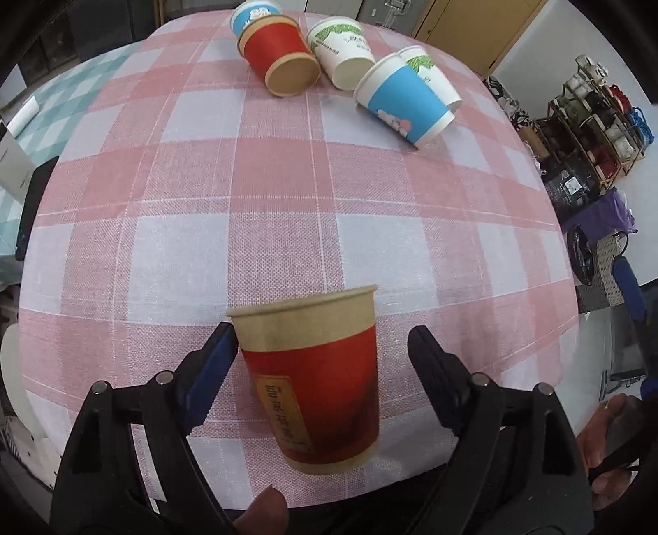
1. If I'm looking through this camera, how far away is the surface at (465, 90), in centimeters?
33.5 cm
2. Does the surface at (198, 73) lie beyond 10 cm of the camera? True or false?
True
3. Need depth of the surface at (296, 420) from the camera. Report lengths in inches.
3.6 in
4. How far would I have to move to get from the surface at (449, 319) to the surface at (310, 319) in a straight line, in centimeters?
13.9 cm
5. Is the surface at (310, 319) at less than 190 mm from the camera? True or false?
True
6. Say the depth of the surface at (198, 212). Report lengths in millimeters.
159 mm
